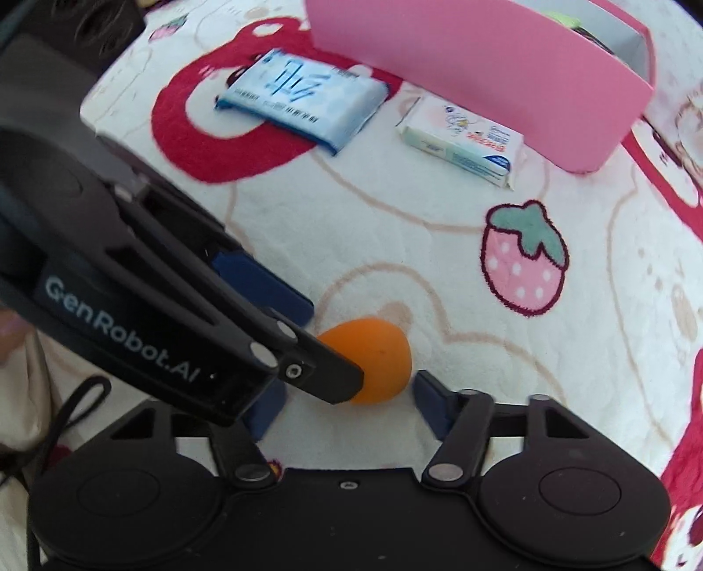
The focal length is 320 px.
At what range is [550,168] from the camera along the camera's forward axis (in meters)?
0.190

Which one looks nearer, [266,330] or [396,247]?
[266,330]

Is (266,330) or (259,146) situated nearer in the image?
(266,330)

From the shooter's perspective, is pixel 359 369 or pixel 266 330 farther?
pixel 359 369

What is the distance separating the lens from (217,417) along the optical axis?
0.072 meters

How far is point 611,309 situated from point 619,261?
39mm

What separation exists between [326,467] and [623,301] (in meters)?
0.207

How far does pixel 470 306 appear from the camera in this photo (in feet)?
0.543

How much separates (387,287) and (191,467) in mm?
135

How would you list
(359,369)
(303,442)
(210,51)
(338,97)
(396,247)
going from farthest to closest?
(210,51)
(338,97)
(396,247)
(303,442)
(359,369)

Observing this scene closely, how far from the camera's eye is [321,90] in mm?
206

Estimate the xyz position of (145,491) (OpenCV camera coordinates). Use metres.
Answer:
(-0.038, 0.035, 0.045)

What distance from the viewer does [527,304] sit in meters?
0.164

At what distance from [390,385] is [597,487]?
9.0cm

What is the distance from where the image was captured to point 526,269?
0.170m

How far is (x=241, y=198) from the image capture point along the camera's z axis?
0.644 ft

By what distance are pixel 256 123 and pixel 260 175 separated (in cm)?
5.7

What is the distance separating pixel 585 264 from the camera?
16.7 cm

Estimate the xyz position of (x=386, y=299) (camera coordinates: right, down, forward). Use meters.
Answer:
(0.021, -0.002, 0.170)

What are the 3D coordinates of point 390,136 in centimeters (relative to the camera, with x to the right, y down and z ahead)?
(3.0, -11.7, 20.8)

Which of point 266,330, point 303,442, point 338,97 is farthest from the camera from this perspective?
point 338,97

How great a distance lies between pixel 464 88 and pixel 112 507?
281 mm

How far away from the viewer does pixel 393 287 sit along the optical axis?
0.172m
